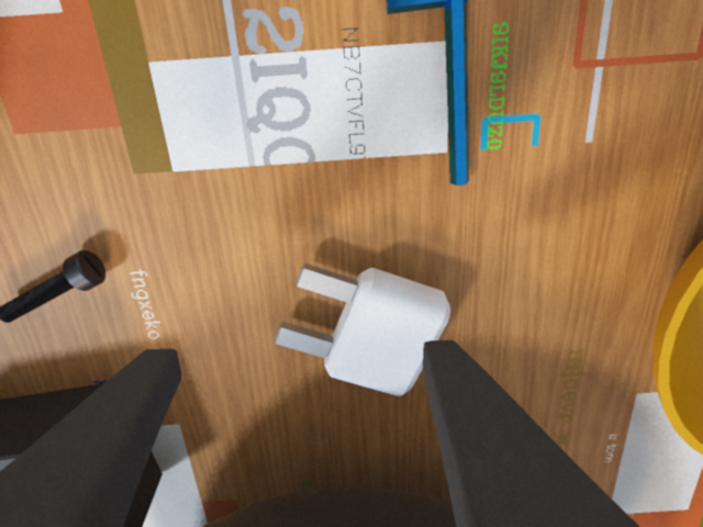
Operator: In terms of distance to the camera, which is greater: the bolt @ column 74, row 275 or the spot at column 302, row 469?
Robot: The spot at column 302, row 469
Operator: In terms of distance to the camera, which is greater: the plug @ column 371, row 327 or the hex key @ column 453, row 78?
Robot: The plug
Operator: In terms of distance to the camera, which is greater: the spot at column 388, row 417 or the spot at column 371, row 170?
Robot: The spot at column 388, row 417
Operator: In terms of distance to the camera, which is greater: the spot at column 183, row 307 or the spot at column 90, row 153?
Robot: The spot at column 183, row 307
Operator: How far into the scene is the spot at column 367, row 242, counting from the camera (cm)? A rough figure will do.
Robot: 16 cm
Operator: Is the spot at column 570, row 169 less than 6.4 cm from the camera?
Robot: No
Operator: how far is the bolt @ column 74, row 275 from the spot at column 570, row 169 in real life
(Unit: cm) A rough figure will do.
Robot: 15 cm
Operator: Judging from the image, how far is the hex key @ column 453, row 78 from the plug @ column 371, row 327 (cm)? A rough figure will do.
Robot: 7 cm
